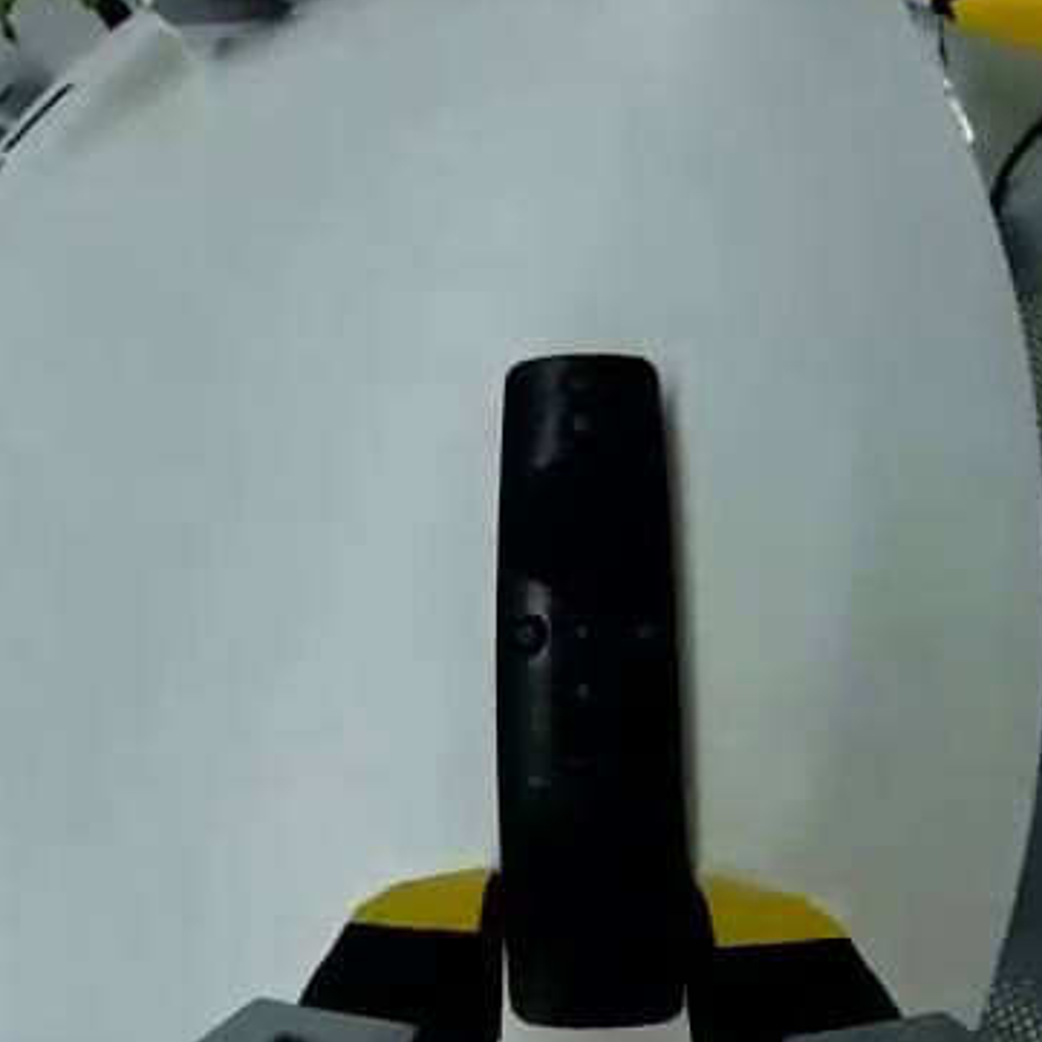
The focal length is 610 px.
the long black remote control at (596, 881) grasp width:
3.5 cm.
